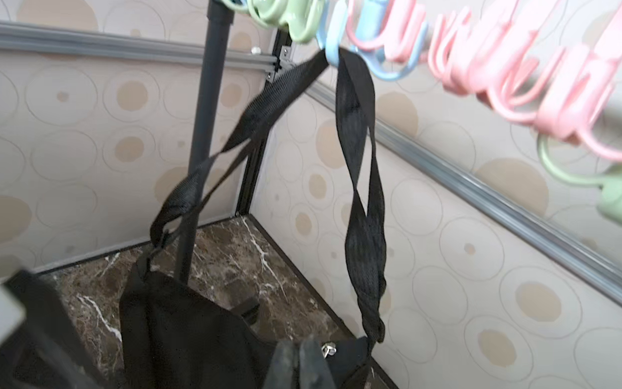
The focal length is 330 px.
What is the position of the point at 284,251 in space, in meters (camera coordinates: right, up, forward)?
(-0.076, -0.145, 0.940)

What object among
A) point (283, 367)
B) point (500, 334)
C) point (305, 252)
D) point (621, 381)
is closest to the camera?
point (283, 367)

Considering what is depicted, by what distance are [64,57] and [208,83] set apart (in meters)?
0.355

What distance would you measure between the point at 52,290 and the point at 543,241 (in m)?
0.556

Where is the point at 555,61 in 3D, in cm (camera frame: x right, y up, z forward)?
(10.8, 5.5, 14.8)

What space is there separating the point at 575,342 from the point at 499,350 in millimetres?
112

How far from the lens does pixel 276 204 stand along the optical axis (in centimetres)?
92.5

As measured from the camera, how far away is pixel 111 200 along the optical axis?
71.5 centimetres

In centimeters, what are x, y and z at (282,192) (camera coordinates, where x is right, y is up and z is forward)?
(-7.8, 0.8, 89.9)

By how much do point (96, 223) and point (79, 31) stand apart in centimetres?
38.9

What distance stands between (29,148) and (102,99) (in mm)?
140

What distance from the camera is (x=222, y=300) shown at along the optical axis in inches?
28.75

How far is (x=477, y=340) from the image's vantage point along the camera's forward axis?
614mm

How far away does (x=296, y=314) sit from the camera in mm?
772

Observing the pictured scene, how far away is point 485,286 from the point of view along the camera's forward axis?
586 millimetres

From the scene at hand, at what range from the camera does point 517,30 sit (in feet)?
0.509

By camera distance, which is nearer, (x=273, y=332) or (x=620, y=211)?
(x=620, y=211)

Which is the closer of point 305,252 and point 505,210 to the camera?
point 505,210

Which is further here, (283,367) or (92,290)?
(92,290)

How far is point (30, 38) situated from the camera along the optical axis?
0.450 meters

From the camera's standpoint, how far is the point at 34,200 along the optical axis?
0.603 metres

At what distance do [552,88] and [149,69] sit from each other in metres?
0.648

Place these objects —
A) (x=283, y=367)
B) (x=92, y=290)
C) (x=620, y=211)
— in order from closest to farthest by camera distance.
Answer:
(x=283, y=367) < (x=620, y=211) < (x=92, y=290)
